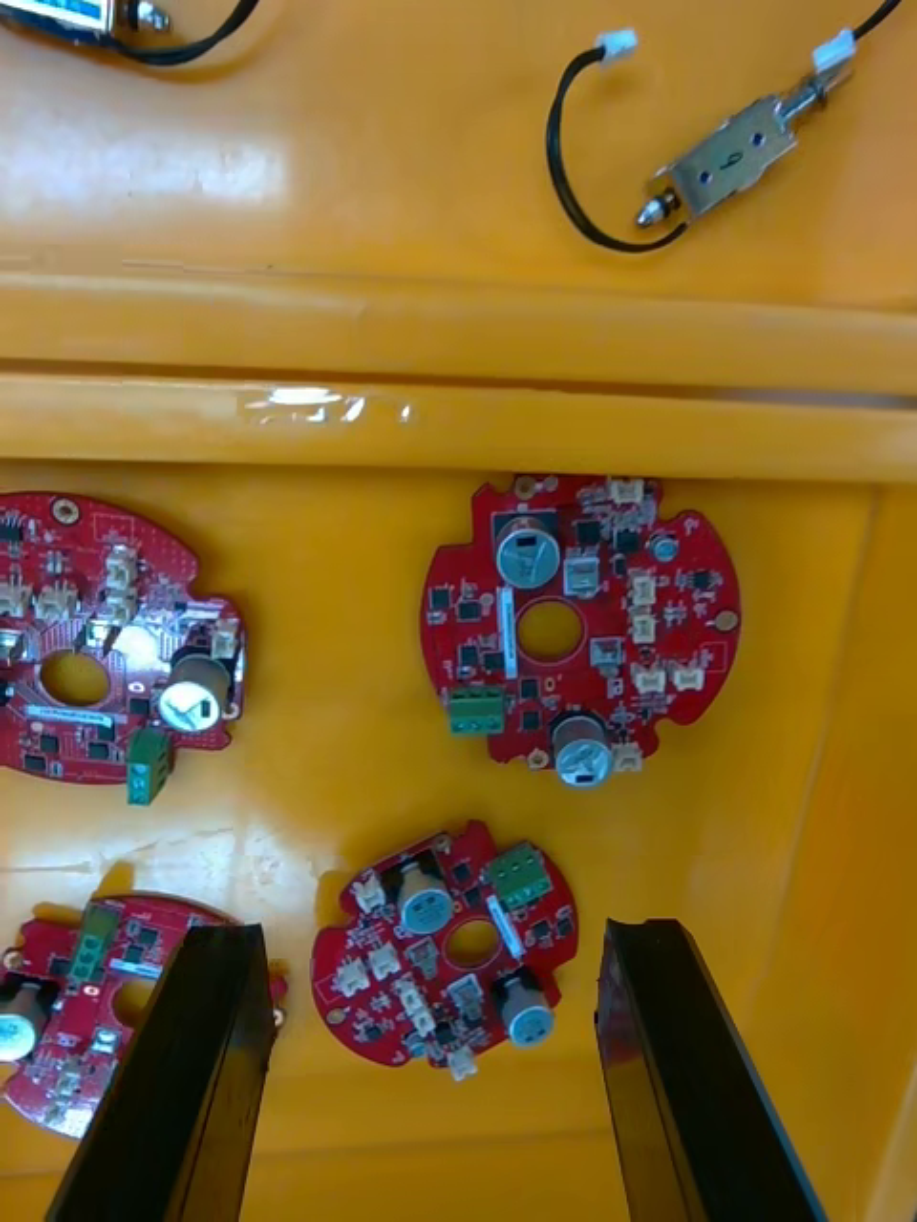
Is the small round red circuit board near (444,944) narrow enough to go between the gripper's fingers at their full opening of 200 millimetres?

Yes

What 3D move in camera directions (left/right, up/down, forward/back) takes the small round red circuit board near (444,944) to the position of the larger board near (581,623)?

Right 40 millimetres, then up 107 millimetres, then back 28 millimetres

